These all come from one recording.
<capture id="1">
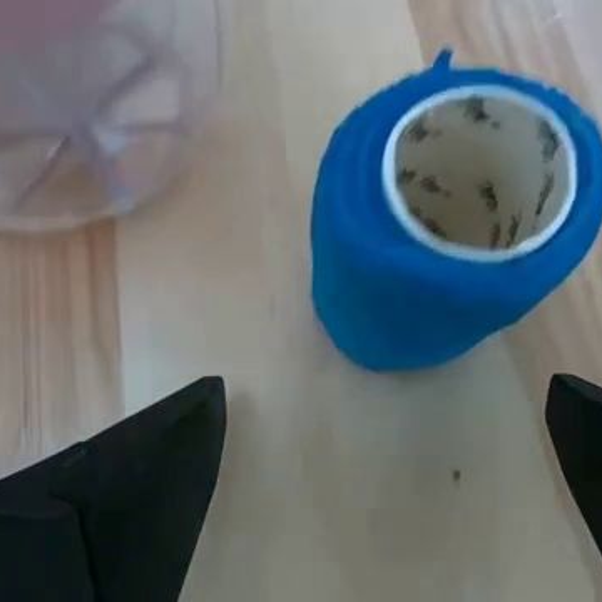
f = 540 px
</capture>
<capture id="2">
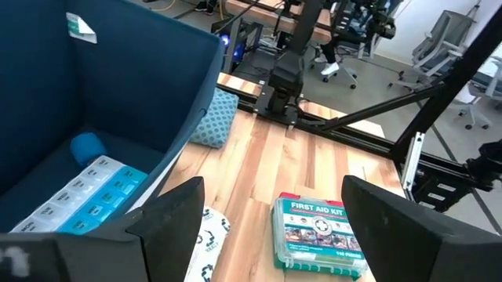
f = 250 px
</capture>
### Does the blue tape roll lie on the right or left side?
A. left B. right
A.

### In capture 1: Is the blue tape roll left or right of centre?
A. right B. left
A.

